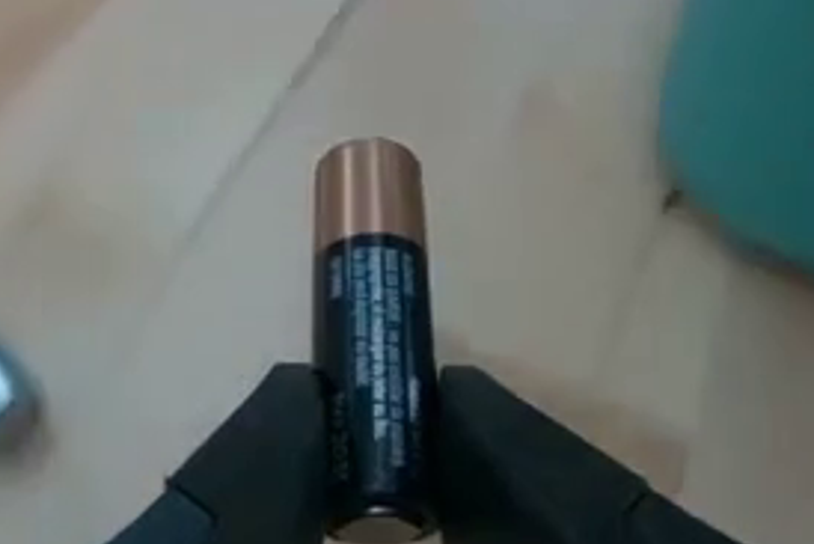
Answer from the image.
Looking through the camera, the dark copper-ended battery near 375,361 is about 104 millimeters away.
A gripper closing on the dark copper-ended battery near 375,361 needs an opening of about 13 millimeters.
